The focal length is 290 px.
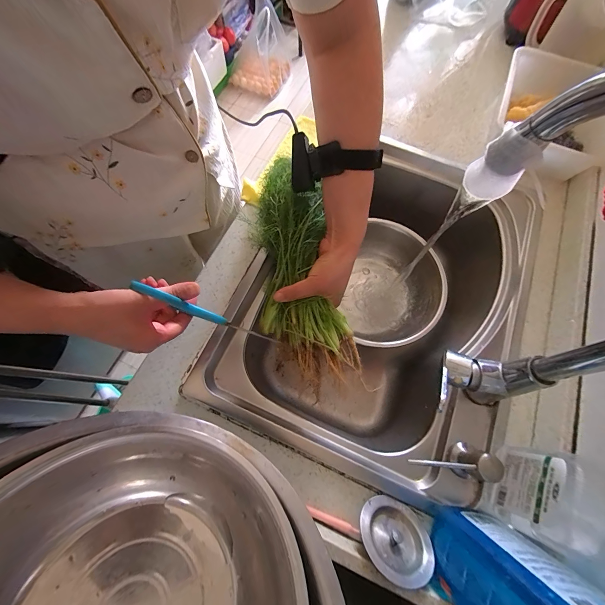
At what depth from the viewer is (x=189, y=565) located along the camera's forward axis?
11.55 inches

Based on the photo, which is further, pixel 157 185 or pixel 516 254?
pixel 516 254

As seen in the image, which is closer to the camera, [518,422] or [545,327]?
[518,422]

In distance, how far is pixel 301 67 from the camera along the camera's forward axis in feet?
5.641

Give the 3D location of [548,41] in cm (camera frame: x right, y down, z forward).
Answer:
(51.0, -54.2, 60.2)

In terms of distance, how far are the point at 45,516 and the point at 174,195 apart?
1.162ft

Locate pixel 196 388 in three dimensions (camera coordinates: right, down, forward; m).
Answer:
(-0.147, 0.118, 0.399)

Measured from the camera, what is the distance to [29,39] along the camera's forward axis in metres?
0.171

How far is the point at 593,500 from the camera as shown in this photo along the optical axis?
0.905 ft

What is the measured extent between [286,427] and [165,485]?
152mm

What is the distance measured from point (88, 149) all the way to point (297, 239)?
248mm

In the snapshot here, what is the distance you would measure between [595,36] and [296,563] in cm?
93.5

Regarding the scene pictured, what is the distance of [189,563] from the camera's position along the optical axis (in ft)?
0.964

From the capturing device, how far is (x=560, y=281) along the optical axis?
46.4 cm

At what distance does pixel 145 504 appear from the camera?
1.007 feet

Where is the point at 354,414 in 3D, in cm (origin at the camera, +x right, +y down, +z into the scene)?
(10.0, 21.5, 55.7)

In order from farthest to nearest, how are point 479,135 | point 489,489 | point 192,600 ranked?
1. point 479,135
2. point 489,489
3. point 192,600

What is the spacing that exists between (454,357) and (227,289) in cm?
33.4

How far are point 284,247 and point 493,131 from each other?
0.521 metres

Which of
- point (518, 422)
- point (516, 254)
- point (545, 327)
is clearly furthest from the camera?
point (516, 254)

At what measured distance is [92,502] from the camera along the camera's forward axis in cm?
28.0

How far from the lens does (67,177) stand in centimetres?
31.7

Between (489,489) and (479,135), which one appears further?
(479,135)
